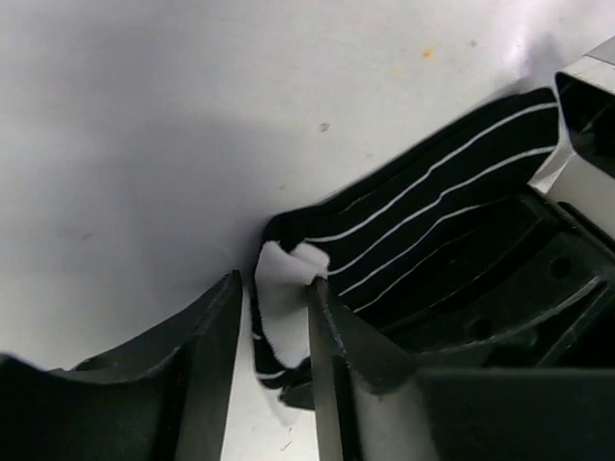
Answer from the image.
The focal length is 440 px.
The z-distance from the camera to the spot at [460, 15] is 14.4 cm.
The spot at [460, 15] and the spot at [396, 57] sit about 2.8 cm from each other.
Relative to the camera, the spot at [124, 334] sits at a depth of 13.6 cm.
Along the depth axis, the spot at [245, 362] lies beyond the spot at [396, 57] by 3.9 cm.
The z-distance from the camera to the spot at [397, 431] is 3.7 cm.
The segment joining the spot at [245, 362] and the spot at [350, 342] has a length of 10.1 cm.
